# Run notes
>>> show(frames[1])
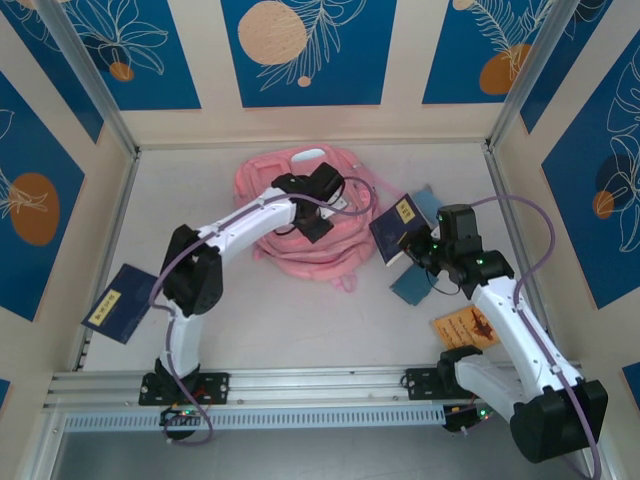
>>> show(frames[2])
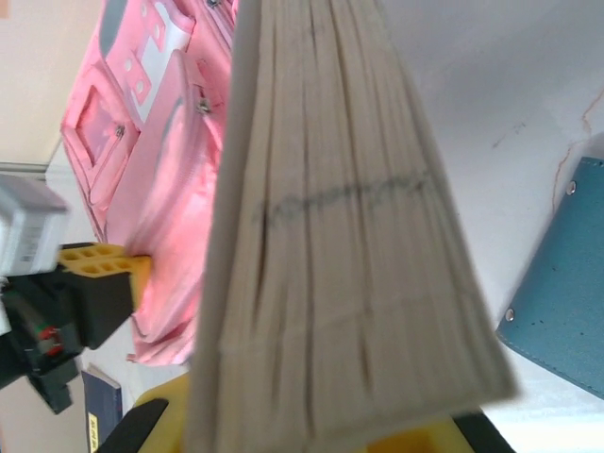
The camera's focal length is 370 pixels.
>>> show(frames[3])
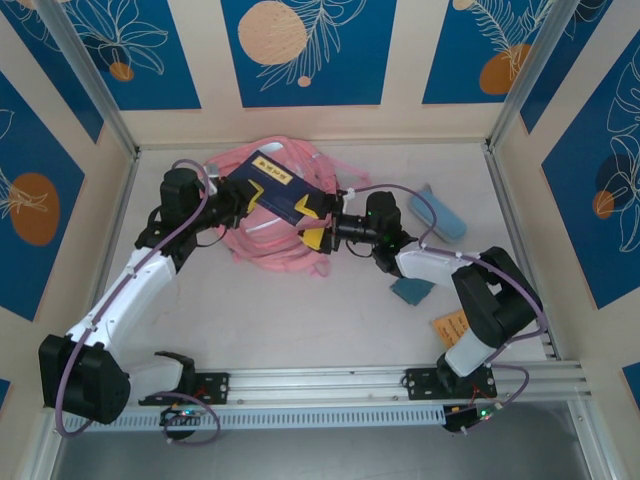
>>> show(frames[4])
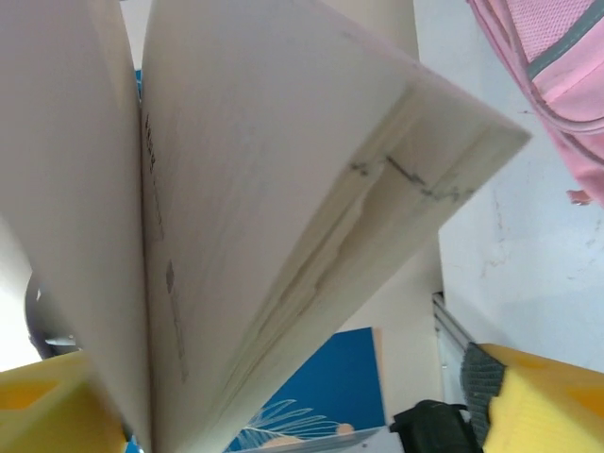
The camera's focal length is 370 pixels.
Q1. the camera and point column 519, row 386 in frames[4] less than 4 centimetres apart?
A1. no

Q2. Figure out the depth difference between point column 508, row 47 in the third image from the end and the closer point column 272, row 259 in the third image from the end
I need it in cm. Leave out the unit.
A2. 13.6

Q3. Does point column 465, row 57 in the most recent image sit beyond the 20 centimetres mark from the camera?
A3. yes

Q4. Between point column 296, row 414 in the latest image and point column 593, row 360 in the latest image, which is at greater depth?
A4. point column 296, row 414 in the latest image

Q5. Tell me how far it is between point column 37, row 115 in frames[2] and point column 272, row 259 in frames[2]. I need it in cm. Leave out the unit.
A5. 79.0

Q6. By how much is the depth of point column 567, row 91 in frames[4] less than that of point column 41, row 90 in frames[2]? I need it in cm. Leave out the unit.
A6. 43.3

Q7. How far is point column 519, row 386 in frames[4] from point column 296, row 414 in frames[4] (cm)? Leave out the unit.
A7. 73.1

